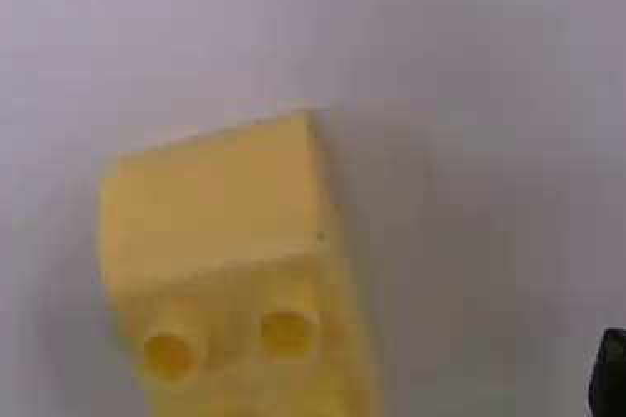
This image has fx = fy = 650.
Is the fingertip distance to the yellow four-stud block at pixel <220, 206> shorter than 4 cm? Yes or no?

yes

